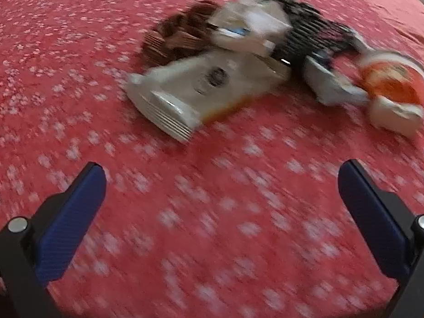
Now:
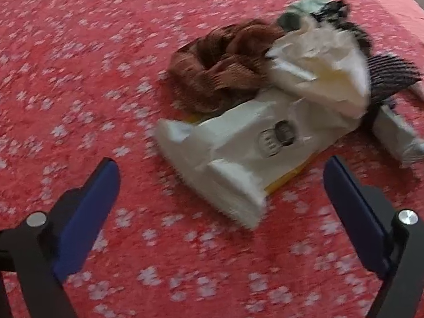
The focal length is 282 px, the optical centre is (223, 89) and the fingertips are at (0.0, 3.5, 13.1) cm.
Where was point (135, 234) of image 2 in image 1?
[100, 146]
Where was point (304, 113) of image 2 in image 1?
[240, 65]
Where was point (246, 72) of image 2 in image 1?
[191, 37]
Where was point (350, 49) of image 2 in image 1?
[266, 10]
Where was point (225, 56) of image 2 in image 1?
[178, 28]
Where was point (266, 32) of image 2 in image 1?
[208, 7]
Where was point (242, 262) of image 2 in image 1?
[173, 167]
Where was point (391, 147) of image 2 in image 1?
[315, 89]
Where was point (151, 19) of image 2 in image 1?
[136, 14]
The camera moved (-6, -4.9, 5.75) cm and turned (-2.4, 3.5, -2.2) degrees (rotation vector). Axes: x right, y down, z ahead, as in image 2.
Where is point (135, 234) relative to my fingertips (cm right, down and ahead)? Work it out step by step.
Match in image 1: (100, 146)
Lens distortion: too large to triangulate
Depth by eye ≈ 13.7 cm
Right of the camera ≈ -4.9 cm
Down from the camera ≈ 8.1 cm
Offset = (right, down, depth) - fingertips = (-4.9, 8.1, 13.7) - (0.0, 3.5, 13.1) = (-4.9, 4.6, 0.6) cm
If I closed now, would that point be between the fingertips? no
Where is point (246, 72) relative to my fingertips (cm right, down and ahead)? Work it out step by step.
Match in image 1: (191, 37)
Lens distortion: small
Without the rotation = (191, 37) rotated by (2.4, -3.5, 2.2) degrees = (175, 23)
Shift in x = 175 - 246 = -71 px
Pixels from centre = 175 - 223 = -48 px
Depth = (focal length * move right - pixels from centre * move ahead) / shift = (282 * (-6) - (-48) * 5.75) / (-71) = (-1692 - (-276)) / (-71) = -1416 / (-71) = 19.9 cm
Right of the camera = (x - centre x) * depth / focal length = (246 - 223) * 19.9 / 282 = 1.6 cm
Down from the camera = (y - centre y) * depth / focal length = (72 - 89) * 19.9 / 282 = -1.2 cm
Offset = (right, down, depth) - fingertips = (1.6, -1.2, 19.9) - (0.0, 3.5, 13.1) = (1.6, -4.7, 6.8) cm
If I closed now, would that point be between the fingertips? no
